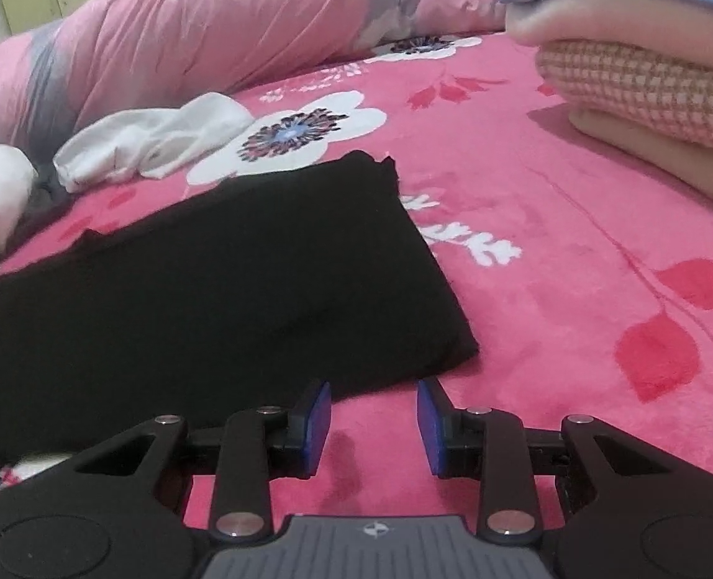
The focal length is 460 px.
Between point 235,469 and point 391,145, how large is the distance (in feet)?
1.363

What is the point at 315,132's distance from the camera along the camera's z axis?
0.529 m

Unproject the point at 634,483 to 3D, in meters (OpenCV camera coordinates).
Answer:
(0.045, 0.032, 0.061)

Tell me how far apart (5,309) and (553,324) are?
0.464 meters

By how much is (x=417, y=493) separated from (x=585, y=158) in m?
0.306

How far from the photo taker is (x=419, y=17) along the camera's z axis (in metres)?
0.790

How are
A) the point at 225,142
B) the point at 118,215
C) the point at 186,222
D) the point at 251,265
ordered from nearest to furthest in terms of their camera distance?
1. the point at 251,265
2. the point at 186,222
3. the point at 118,215
4. the point at 225,142

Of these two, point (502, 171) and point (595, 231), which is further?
point (502, 171)

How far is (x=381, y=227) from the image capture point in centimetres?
29.2

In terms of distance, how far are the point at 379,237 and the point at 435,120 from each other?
25.7 cm

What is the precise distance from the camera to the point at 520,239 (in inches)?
10.37

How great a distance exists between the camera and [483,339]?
20.6cm

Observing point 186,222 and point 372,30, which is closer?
point 186,222

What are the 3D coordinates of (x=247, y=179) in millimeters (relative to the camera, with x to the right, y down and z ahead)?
(-103, -103, 423)

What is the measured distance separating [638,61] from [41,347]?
19.35 inches

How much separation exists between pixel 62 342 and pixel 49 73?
0.589m

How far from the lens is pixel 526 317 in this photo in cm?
21.0

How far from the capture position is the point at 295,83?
28.90 inches

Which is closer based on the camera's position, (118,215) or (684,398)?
(684,398)

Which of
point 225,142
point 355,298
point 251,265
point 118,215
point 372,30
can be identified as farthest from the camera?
point 372,30

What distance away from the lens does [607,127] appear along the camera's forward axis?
1.133 feet

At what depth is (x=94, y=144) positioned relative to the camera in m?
0.589

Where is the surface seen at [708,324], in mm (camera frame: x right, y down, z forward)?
(164, 17, 171)
